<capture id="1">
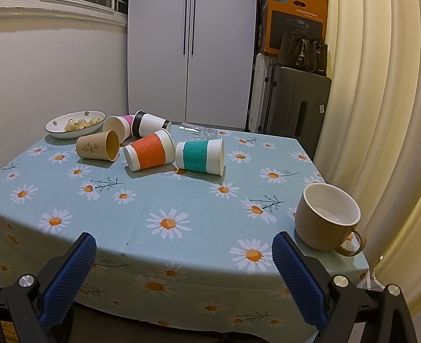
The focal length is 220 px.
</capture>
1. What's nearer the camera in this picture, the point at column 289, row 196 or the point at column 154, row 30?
The point at column 289, row 196
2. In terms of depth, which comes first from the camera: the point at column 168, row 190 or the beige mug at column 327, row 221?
The beige mug at column 327, row 221
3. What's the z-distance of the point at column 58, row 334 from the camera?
37.9 centimeters
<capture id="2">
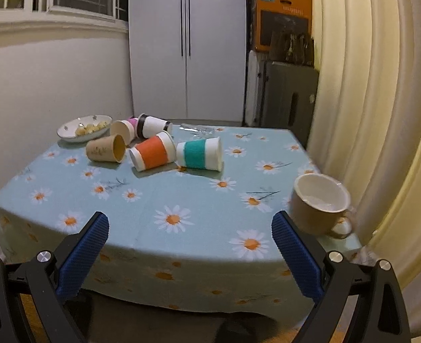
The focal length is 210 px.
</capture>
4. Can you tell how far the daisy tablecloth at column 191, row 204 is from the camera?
36.9 centimeters
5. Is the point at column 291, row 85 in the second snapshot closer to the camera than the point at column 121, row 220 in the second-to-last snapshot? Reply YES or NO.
NO
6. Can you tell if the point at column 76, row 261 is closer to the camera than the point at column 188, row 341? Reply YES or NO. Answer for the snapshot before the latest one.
YES
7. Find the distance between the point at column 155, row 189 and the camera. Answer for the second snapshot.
39.8 centimeters
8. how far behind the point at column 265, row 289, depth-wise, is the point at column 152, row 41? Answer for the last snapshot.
115.3 centimeters
